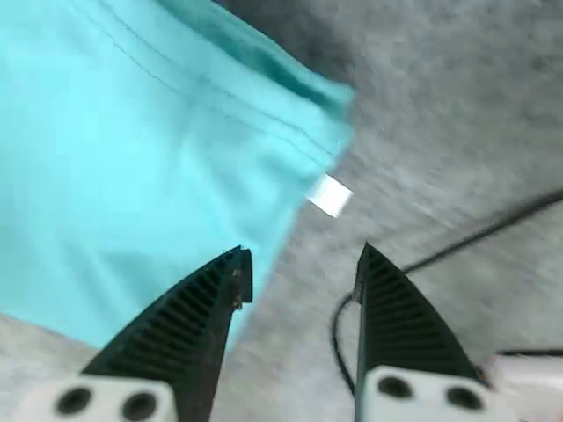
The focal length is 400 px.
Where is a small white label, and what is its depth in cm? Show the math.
Pixel: (331, 195)
Opposite edges: (316, 186), (344, 205)
Size in the image = sqrt((344 - 316)^2 + (205 - 186)^2) = 34 px
Real size ≈ 1.7 cm
Depth = focal length * real size / size in the image = 400 * 1.7 / 34 = 20.0 cm
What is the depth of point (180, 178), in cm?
18.6
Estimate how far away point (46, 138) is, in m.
0.180
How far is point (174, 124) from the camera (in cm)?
17.3
